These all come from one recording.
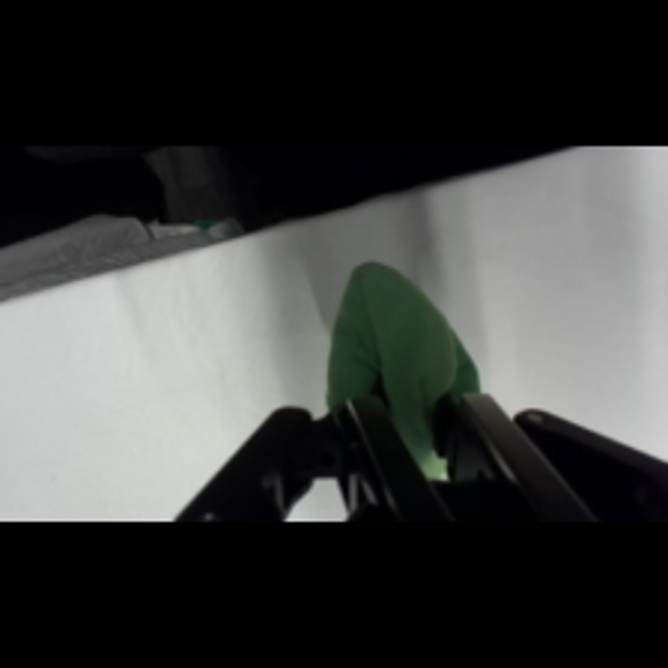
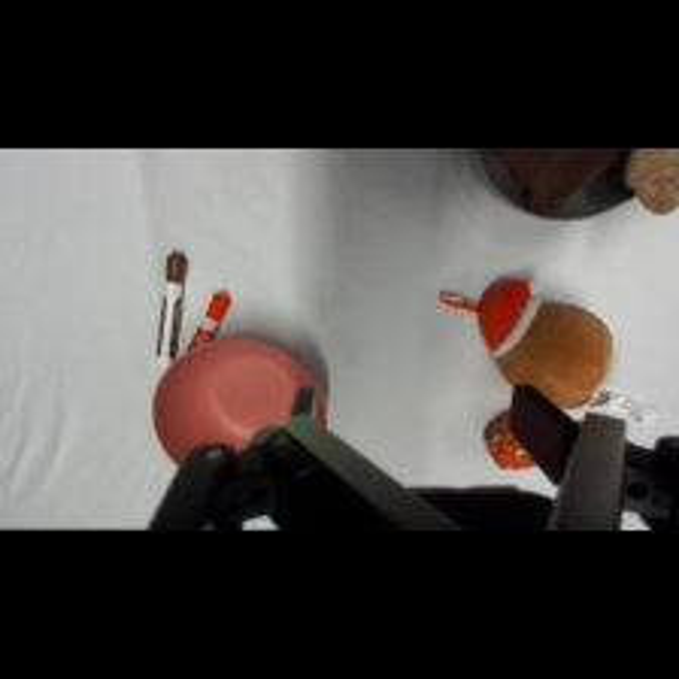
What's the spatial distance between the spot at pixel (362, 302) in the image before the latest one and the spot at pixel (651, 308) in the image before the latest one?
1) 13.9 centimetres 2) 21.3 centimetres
2
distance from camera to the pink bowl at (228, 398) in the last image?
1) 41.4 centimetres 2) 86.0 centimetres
1
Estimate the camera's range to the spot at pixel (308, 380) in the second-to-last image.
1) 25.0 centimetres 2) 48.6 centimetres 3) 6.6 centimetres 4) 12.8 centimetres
1
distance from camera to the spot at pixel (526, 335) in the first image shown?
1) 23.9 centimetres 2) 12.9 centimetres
1
